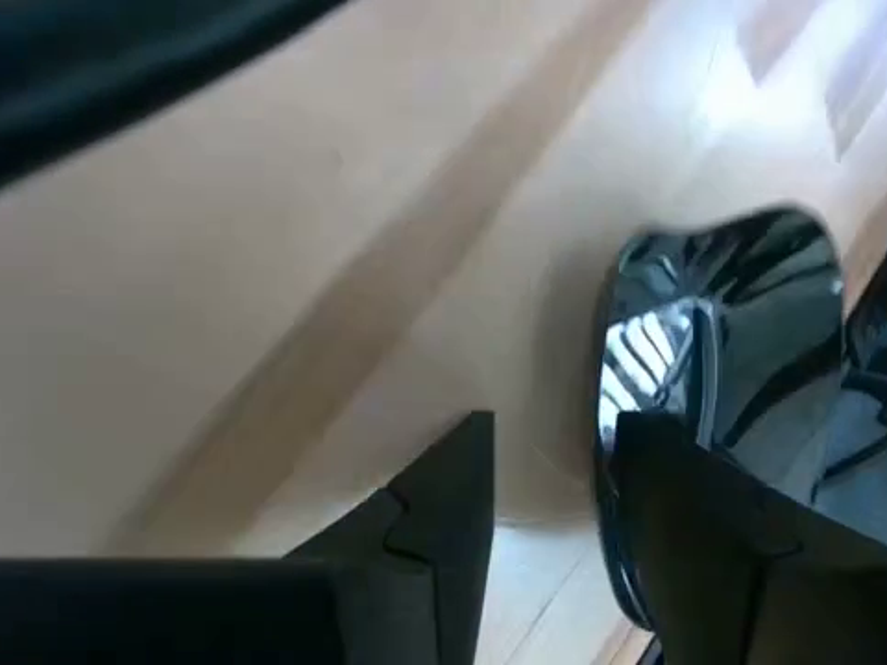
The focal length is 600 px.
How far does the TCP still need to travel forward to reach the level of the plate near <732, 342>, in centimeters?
3.2 centimeters.
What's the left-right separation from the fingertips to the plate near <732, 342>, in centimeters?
Right 4.2 centimeters.
